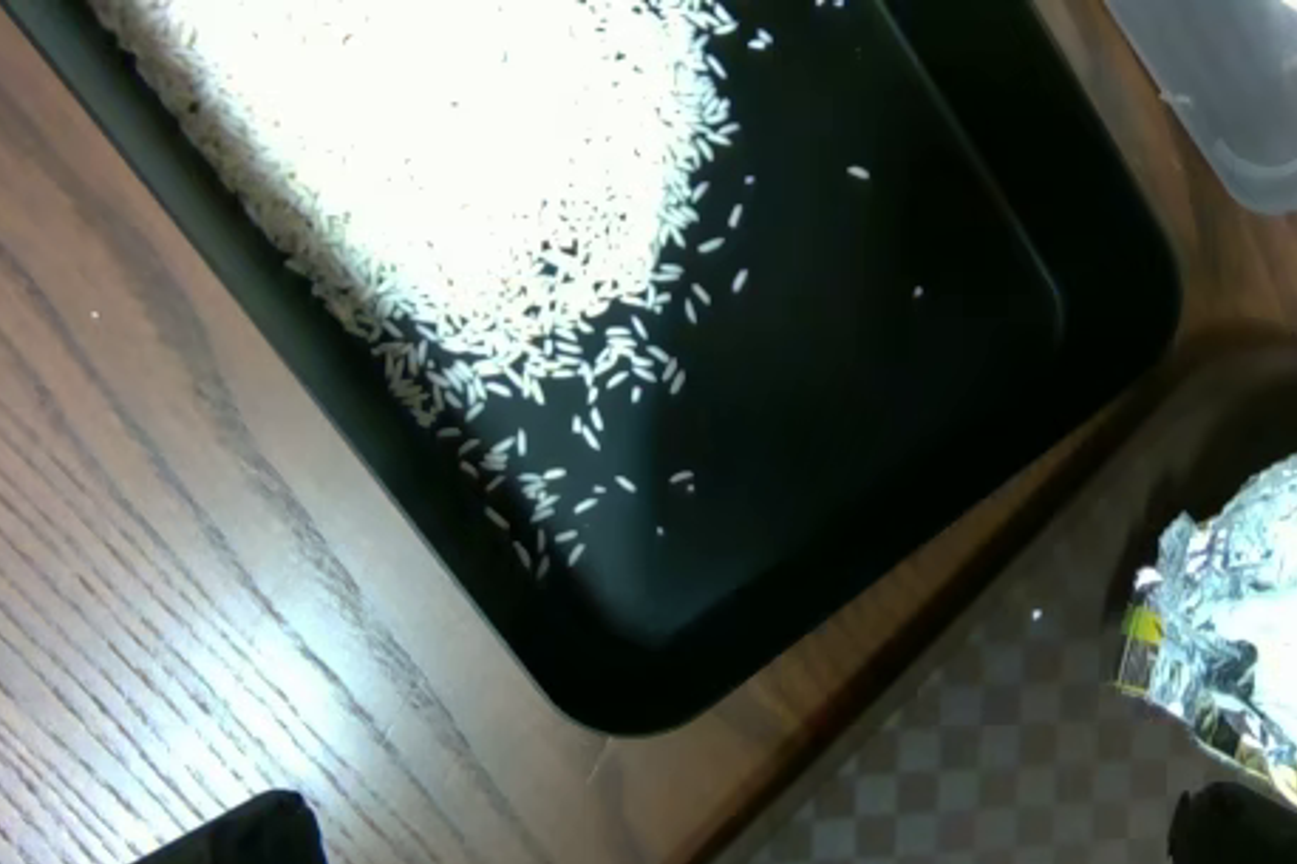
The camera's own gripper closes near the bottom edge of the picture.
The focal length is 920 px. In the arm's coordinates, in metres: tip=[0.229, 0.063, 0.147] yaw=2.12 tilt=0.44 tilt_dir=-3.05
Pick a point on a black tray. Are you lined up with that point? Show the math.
Black tray: at (879, 398)
Going straight down, the gripper lands at: (622, 597)
Error right in the image ≈ 0.070 m
Error up in the image ≈ 0.055 m
Image right, in the arm's axes = (cos(yaw), sin(yaw)) = (cos(2.12), sin(2.12)) = (-0.522, 0.853)
Image up, in the arm's axes = (-sin(yaw), cos(yaw)) = (-0.853, -0.522)
Move = error right * image right + error up * image up = 0.070 * (-0.522, 0.853) + 0.055 * (-0.853, -0.522) = (-0.083, 0.031) m
Target = tip + move = (0.229, 0.063) + (-0.083, 0.031) = (0.146, 0.094) m
Length of the move = sqrt((-0.083)^2 + 0.031^2) = 0.089 m
Lined up (within 0.02 m)? 0.089 >= 0.02, so no
